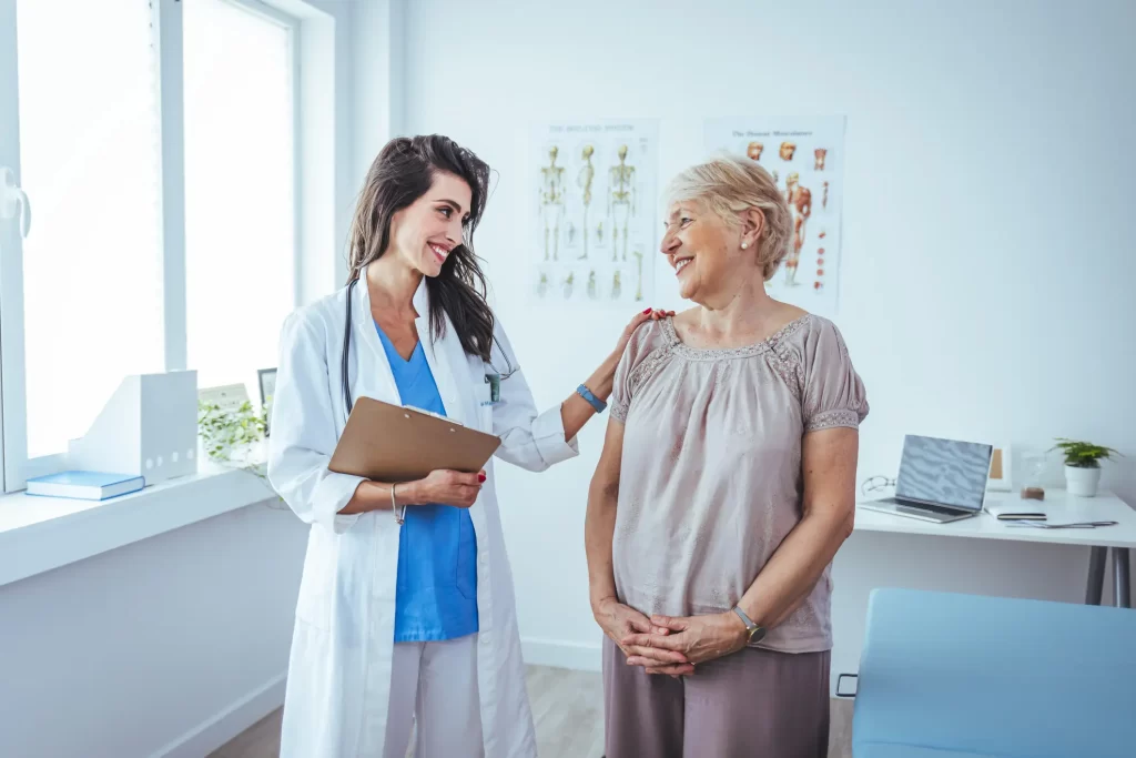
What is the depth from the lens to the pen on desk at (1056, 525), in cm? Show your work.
Edge pixels: (1008, 524), (1116, 524)
True span across the view ~ 29.1 cm
Span in pixels = 1116 - 1008 = 108 px
Focal length ~ 910 px
Distance = focal length * true span / span in pixels = 910 * 29.1 / 108 = 245.2 cm
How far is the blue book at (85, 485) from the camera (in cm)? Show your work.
Edge pixels: (26, 481), (143, 488)
True span across the view ~ 27.7 cm
Span in pixels = sqrt((143 - 26)**2 + (488 - 481)**2) = 117 px
Distance = focal length * true span / span in pixels = 910 * 27.7 / 117 = 215.4 cm
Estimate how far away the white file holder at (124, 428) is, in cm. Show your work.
Edge pixels: (68, 442), (198, 442)
True span across the view ~ 33.0 cm
Span in pixels = 198 - 68 = 130 px
Distance = focal length * true span / span in pixels = 910 * 33.0 / 130 = 231.0 cm
